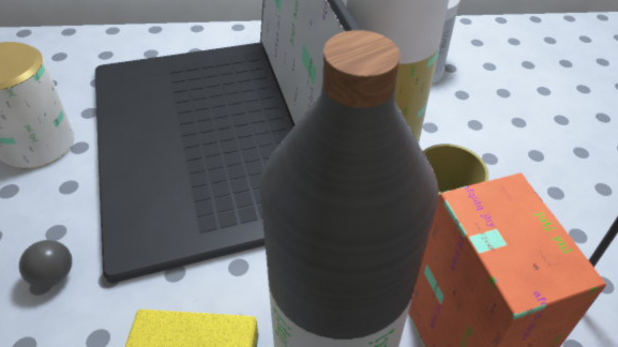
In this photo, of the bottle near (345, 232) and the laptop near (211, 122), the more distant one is the laptop.
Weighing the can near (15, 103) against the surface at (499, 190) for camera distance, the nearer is the surface at (499, 190).
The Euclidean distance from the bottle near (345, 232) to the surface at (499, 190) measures 165 mm.
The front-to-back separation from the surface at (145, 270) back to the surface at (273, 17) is 142 mm.
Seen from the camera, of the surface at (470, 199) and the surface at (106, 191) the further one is the surface at (106, 191).
